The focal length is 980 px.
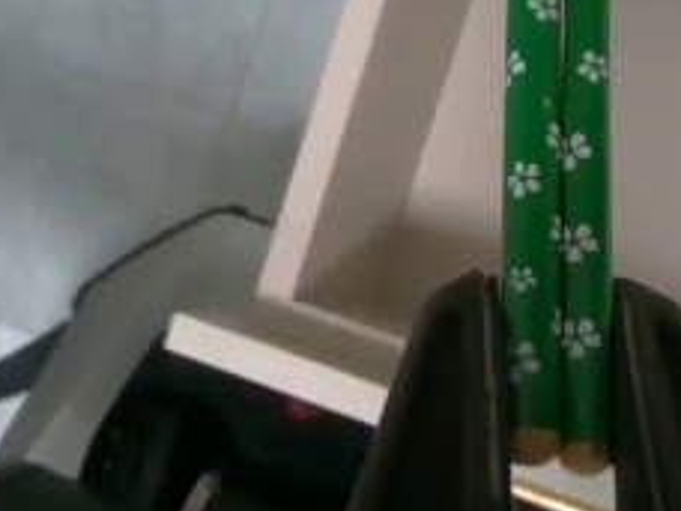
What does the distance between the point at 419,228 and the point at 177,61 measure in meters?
0.568

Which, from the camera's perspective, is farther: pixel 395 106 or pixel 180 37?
pixel 180 37

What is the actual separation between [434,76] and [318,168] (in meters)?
0.130

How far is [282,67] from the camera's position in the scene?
3.419 ft

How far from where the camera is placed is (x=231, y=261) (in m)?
0.895

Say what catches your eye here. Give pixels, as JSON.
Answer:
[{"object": "chopsticks", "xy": [548, 43]}]

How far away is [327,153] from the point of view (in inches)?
18.85

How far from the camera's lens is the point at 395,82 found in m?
0.518

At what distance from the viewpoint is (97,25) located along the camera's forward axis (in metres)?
1.120

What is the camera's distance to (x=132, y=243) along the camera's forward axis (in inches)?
42.80

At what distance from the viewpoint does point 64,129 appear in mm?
1123

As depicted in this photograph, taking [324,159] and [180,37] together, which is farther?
[180,37]

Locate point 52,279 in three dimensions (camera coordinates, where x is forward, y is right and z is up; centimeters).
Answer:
(112.5, -31.3, -2.9)

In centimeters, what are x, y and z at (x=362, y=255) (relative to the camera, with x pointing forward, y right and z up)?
(55.8, 1.3, -0.1)

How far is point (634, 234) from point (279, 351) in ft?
0.809

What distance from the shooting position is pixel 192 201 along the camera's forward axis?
1065 mm

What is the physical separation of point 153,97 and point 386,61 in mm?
632
